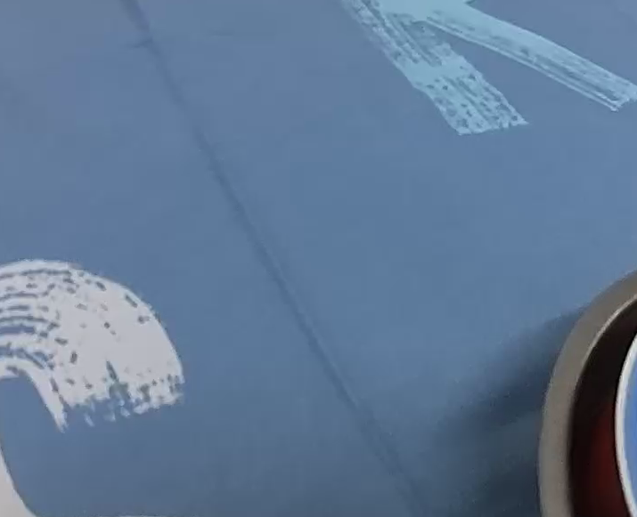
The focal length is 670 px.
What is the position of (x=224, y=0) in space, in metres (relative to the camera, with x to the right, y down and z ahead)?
(-0.047, -0.121, 0.294)

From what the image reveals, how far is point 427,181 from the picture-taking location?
0.240 metres

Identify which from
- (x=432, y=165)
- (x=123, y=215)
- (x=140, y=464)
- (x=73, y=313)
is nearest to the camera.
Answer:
(x=140, y=464)

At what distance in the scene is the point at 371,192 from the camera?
234 mm

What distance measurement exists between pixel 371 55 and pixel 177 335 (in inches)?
5.94

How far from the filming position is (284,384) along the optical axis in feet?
0.623

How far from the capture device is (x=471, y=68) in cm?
28.1

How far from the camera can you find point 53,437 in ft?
0.574

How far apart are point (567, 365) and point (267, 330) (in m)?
0.090

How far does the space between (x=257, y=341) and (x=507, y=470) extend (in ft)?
0.272

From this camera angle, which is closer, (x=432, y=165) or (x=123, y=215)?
(x=123, y=215)

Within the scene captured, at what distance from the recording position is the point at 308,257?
0.708 feet

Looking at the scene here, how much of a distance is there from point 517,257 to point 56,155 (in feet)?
0.561

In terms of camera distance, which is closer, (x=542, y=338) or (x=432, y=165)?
(x=542, y=338)

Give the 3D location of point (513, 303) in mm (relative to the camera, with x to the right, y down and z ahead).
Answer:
(64, 14, 213)

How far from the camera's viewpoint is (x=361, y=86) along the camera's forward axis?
0.265 metres

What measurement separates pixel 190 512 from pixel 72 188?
12.1 cm

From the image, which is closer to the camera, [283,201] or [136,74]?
[283,201]

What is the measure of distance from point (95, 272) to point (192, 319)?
0.037 metres

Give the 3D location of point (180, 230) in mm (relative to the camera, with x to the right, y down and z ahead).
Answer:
(-46, -10, 218)

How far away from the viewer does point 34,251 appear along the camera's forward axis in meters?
0.209

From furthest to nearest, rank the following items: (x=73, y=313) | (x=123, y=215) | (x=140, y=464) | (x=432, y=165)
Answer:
(x=432, y=165) > (x=123, y=215) > (x=73, y=313) > (x=140, y=464)

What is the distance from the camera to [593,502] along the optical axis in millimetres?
124
